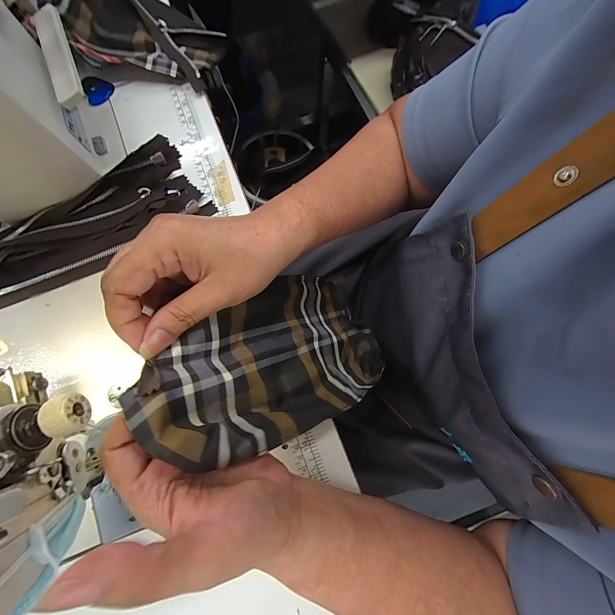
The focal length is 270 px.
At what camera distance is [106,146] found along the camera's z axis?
11.99 inches

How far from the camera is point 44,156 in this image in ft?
0.811

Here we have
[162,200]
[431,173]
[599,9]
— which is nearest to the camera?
[599,9]

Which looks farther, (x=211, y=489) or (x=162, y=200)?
(x=162, y=200)

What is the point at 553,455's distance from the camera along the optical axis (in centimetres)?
17.3

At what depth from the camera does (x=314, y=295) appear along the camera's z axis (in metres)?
0.294

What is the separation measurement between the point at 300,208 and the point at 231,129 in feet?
2.159

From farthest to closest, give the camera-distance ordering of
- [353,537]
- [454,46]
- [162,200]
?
[454,46] → [162,200] → [353,537]

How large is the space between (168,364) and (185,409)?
0.031 meters

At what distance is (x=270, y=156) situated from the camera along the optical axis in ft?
2.917

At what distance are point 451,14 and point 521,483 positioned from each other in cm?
84.4

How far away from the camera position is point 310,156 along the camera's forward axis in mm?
820

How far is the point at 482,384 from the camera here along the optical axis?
0.175 metres

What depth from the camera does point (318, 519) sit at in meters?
0.172

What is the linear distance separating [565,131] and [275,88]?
0.950m

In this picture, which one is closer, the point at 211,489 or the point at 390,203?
the point at 211,489

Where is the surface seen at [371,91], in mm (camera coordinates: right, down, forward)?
(161, -545, 673)

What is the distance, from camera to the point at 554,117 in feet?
0.488

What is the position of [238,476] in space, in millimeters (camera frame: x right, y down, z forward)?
(-46, 112, 177)

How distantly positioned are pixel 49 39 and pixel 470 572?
57.0cm

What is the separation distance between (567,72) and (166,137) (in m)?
0.349

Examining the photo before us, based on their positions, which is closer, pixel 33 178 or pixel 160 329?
pixel 160 329

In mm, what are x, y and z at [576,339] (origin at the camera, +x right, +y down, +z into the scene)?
(157, 18, 156)
